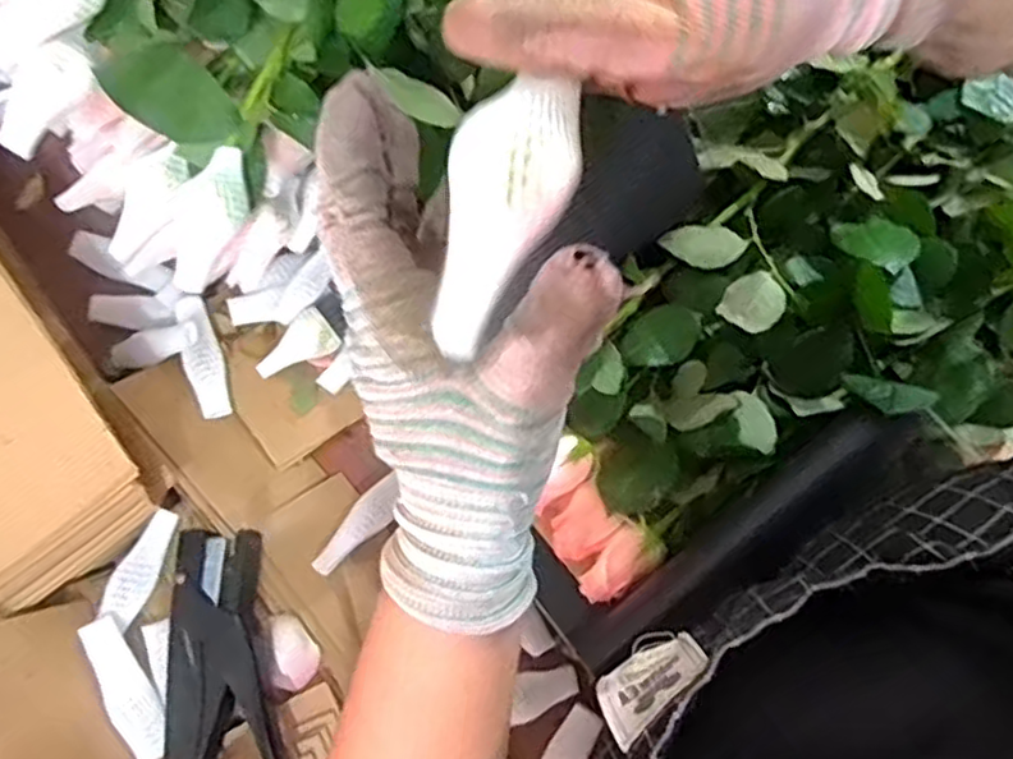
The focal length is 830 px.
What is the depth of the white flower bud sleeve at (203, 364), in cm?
57.4
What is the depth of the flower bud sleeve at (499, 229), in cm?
22.4
